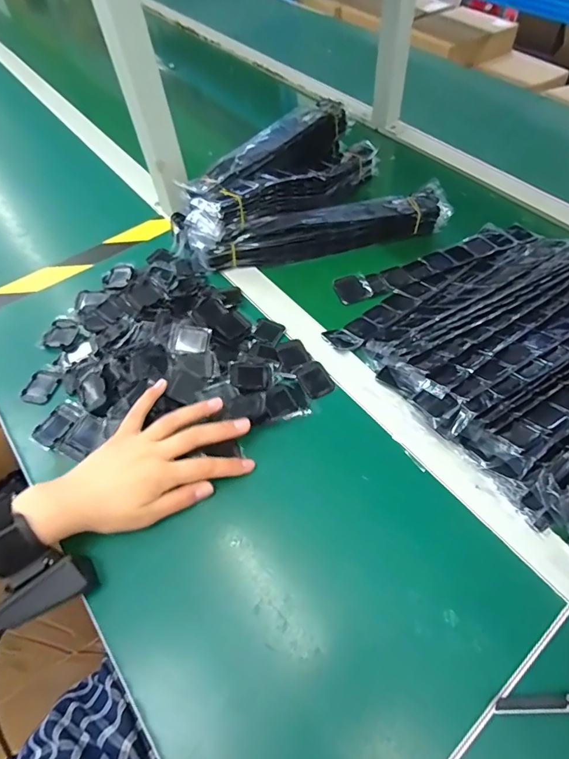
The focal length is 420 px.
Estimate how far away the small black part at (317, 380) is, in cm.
46.7
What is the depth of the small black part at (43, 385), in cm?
46.6
